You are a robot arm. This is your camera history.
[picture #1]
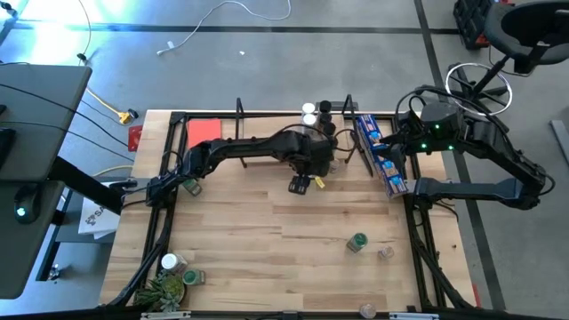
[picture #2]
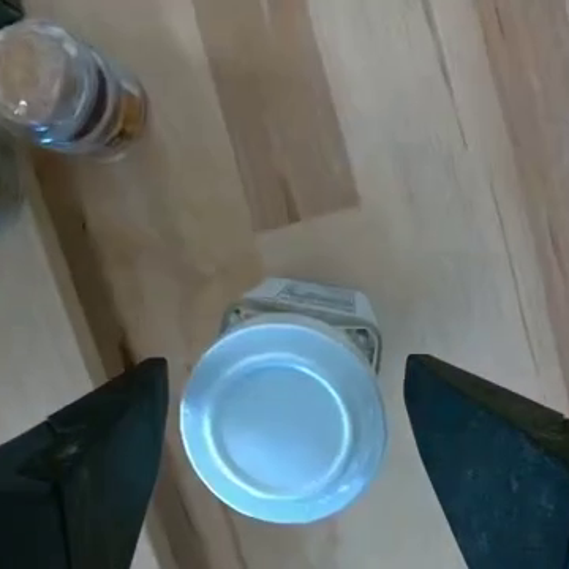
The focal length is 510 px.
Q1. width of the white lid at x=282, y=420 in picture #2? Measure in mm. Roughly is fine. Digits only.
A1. 43

